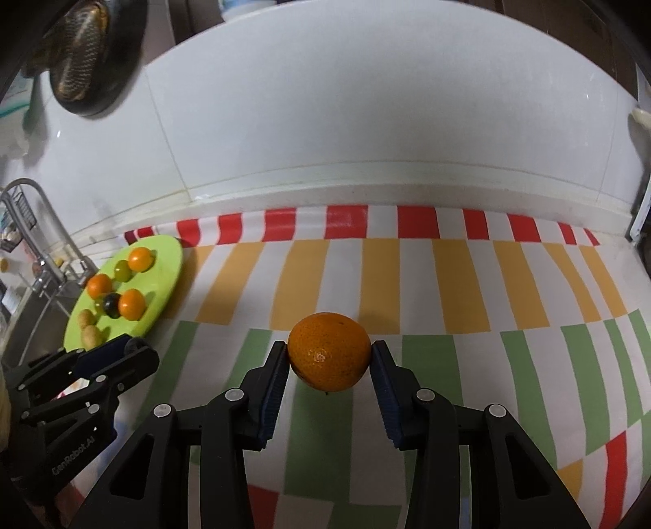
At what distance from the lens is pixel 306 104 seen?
7.83 inches

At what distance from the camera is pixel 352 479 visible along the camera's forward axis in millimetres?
108

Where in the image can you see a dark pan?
[81,73]

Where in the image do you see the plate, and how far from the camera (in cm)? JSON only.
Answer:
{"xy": [171, 256], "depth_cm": 25.2}

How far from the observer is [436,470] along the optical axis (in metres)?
0.045

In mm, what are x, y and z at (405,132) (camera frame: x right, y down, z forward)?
(76, -146, 210)

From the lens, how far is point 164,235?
284 millimetres

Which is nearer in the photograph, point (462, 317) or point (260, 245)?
point (462, 317)

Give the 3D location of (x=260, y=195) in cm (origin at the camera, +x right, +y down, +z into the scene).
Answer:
(-7.8, -9.6, 26.4)

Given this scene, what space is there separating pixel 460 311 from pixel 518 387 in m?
0.077

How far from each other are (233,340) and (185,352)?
1.86 inches

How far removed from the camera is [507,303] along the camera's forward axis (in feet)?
0.561

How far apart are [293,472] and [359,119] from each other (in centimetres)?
28.8

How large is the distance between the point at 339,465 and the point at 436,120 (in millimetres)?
292

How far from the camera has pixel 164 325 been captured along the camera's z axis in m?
0.204

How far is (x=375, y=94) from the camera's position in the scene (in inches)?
7.28

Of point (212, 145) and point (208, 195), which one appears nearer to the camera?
point (212, 145)

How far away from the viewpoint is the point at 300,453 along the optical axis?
0.403 feet

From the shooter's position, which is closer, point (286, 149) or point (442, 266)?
point (442, 266)
